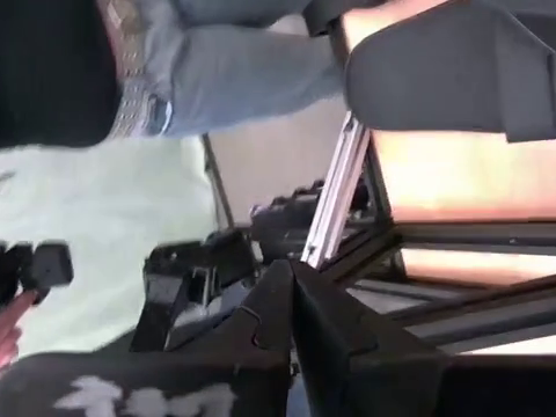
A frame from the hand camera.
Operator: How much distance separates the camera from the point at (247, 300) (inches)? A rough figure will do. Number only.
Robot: 3
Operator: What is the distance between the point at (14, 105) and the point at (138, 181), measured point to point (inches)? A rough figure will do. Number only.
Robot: 63
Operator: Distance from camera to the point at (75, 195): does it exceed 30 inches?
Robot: yes
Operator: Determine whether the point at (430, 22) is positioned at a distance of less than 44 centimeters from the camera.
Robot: yes
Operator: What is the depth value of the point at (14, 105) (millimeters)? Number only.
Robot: 462
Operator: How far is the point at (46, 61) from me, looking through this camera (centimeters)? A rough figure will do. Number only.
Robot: 46
